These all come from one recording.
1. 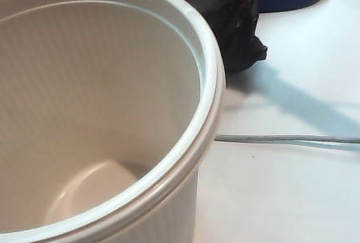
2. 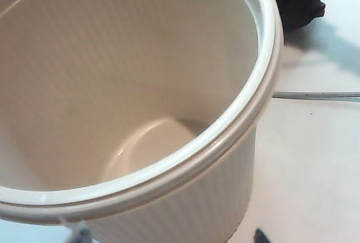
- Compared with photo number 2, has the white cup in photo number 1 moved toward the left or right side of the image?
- left
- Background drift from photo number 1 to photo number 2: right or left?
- right
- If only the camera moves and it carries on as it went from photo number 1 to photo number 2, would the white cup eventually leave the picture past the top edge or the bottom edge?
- the top edge
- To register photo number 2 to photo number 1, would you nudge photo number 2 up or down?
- down
